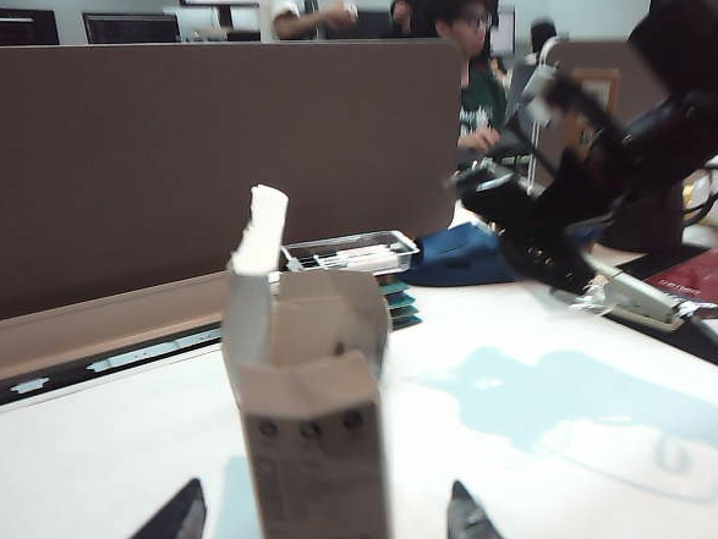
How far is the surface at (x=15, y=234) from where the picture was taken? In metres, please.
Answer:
Approximately 0.664 m.
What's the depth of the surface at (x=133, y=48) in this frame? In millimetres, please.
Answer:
Its depth is about 665 mm.
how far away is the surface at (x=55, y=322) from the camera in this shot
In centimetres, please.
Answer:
Somewhere near 68.4 cm.
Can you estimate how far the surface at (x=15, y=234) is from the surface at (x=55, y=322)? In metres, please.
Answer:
~0.112 m
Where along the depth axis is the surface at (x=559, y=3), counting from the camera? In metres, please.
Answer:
That's 4.588 m.
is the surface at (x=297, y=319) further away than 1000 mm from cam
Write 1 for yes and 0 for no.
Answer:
0
